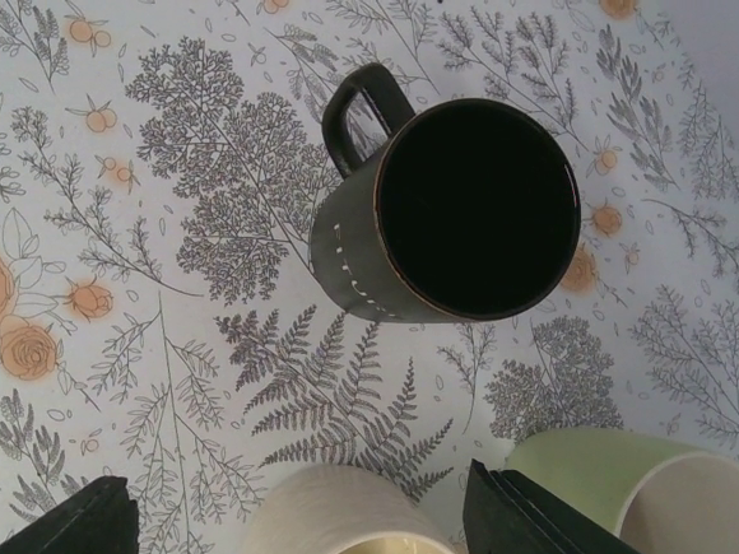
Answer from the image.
1. Measuring horizontal pixel position from the image's left edge, is the pale green mug at [661, 490] nearer to that edge than the black cup at [447, 228]?
no
2. After mirroring the image left-to-right, would the black cup at [447, 228] sit to the right or left of the pale green mug at [661, 490]?
right
3. If you read the image row by row starting at the top edge, which of the black cup at [447, 228] or the pale green mug at [661, 490] comes up first?
the black cup
